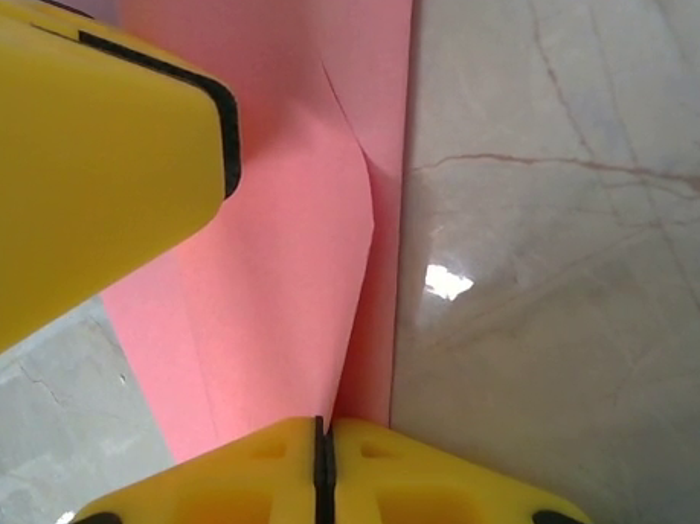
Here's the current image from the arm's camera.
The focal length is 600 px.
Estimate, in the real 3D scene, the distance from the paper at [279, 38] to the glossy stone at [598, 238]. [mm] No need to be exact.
49
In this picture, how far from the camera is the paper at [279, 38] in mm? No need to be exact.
81
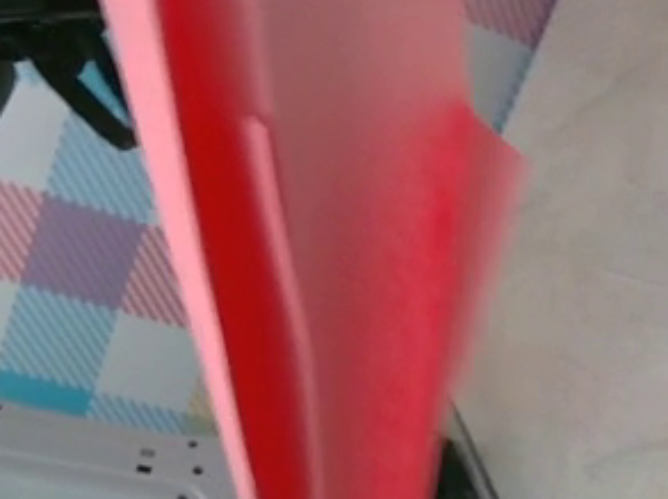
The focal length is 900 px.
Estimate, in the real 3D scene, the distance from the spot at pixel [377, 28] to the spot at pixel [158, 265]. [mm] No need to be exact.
708
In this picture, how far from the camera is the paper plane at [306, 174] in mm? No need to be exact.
105
